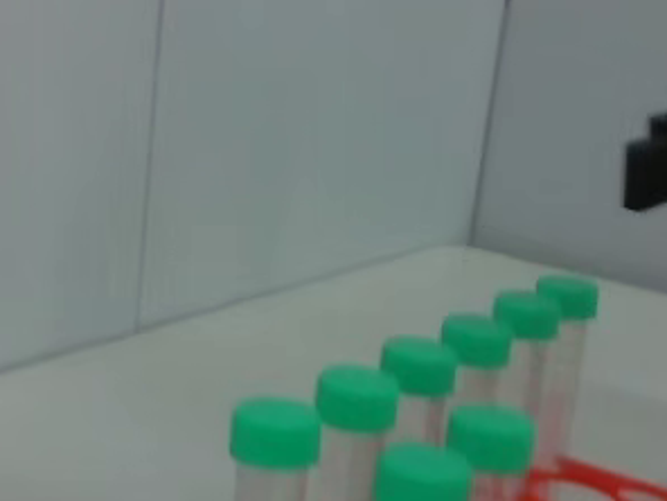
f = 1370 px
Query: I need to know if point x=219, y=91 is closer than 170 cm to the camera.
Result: yep
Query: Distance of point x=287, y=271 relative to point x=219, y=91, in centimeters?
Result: about 14.5 cm
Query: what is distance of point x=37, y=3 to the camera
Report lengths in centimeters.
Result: about 61.0 cm
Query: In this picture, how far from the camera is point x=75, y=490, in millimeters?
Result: about 532 mm
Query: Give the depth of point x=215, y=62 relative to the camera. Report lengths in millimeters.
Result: about 728 mm
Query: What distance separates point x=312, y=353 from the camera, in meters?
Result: about 0.734 m
